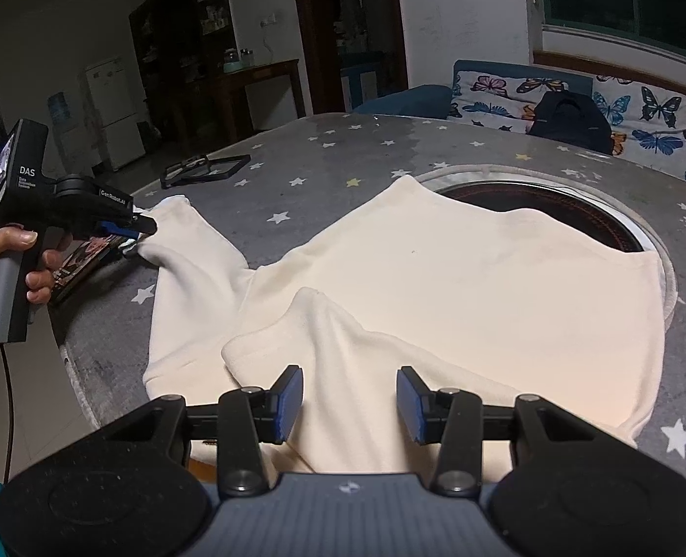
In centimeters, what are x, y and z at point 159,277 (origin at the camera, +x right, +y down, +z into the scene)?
(-16.8, -0.1, 30.4)

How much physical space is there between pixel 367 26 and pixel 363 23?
2.74 inches

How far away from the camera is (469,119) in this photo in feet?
5.186

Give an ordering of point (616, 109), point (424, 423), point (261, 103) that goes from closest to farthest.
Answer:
point (424, 423) → point (616, 109) → point (261, 103)

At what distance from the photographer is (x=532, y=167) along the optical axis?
42.1cm

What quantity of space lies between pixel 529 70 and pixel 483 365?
1919mm

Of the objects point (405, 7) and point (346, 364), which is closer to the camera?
point (346, 364)

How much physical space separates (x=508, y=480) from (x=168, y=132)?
4.927 metres

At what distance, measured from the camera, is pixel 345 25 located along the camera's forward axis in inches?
128.31

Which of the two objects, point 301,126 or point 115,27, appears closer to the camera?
point 301,126

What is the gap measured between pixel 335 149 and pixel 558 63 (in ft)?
6.397

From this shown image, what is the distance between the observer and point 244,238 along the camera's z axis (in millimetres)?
351

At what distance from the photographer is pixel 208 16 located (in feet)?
9.163

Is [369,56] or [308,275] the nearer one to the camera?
[308,275]

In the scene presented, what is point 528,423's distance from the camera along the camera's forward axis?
2.81 inches

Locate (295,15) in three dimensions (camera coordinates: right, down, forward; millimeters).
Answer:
(-373, -2038, 2262)

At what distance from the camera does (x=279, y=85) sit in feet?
9.044

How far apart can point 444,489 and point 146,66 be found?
5.182 metres

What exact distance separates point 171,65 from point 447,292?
15.094ft

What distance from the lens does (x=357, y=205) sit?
0.375 metres

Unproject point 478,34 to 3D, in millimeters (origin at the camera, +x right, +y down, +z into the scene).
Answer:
(764, -1411, 1637)

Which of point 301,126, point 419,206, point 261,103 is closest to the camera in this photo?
point 419,206

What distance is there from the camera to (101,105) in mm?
3327
